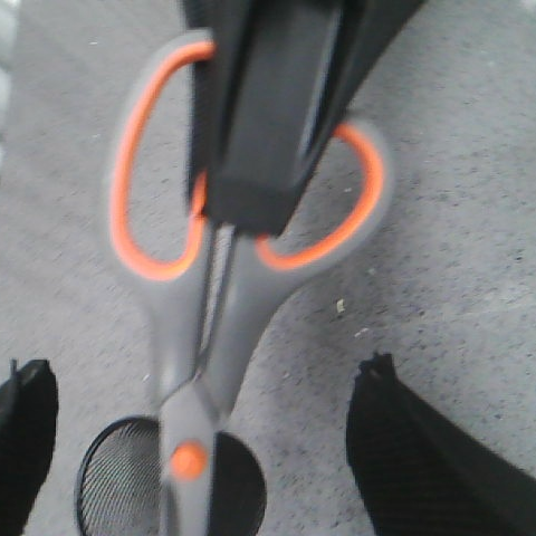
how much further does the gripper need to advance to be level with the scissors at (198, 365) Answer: ~3.6 centimeters
